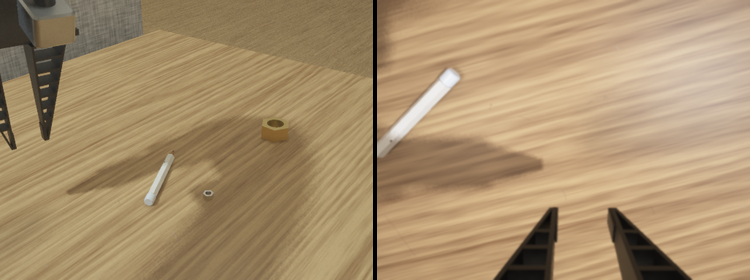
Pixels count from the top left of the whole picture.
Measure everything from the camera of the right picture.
How far does the pencil at (413,114) sit from the surface at (654,71) (centimeters)? Answer: about 17.2 centimetres
distance from camera to the pencil at (413,114) (centimeters)? Answer: about 18.1 centimetres
Determine whether the surface at (395,184) is positioned at a distance of less than 50 centimetres from the camera. (yes/no) Answer: yes
What's the range from the camera to the surface at (589,242) (centimeters)? Answer: about 22.5 centimetres
Camera-wise, the surface at (689,104) or the surface at (691,235), which is closer? Answer: the surface at (689,104)
I'd like the distance from the camera to the surface at (633,90). Use centimeters. Answer: about 18.6 centimetres
What depth would a depth sensor at the camera report for the surface at (654,71) (centimeters)? Answer: about 18.2 centimetres
In this picture, how far from the camera is the surface at (436,81) (centimeters)? Answer: about 17.8 centimetres
